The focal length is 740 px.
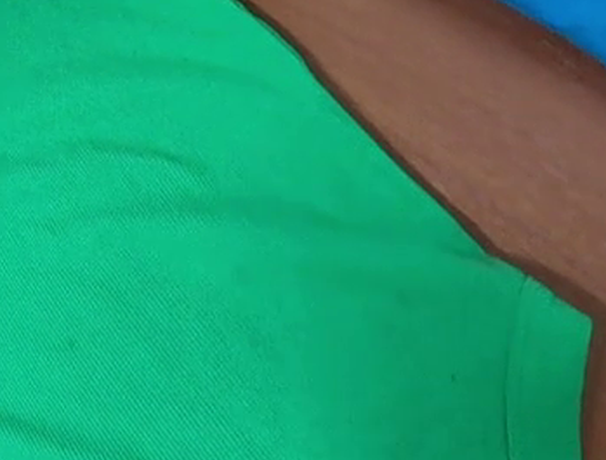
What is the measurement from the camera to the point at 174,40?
302 millimetres

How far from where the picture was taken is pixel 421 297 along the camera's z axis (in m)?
0.24

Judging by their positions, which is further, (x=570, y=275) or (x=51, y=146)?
(x=51, y=146)

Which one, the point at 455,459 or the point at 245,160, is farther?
the point at 245,160

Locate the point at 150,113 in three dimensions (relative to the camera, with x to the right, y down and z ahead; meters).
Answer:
(-0.061, -0.047, 0.287)

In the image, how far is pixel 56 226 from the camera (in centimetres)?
27.2

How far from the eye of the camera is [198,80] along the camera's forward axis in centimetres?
29.1

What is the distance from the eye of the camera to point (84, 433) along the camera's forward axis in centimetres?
23.7

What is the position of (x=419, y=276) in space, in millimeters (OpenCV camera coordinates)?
(39, 16, 243)

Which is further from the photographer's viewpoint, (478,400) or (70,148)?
(70,148)

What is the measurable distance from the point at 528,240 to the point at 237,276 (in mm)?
101

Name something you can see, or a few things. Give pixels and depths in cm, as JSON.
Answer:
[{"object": "green cloth", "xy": [141, 330], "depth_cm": 24.9}]

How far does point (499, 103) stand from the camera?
10.58 inches

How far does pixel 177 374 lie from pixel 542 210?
0.453 ft

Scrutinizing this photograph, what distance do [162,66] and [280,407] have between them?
0.492 feet

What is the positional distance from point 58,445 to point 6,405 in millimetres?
27

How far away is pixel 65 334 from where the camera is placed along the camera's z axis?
25.3 cm

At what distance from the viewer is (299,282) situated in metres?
0.25
